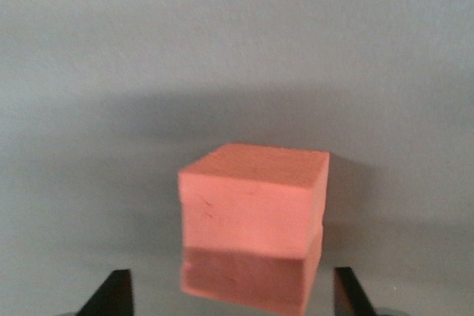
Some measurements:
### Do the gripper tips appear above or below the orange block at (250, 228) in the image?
below

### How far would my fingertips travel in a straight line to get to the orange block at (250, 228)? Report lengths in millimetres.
31

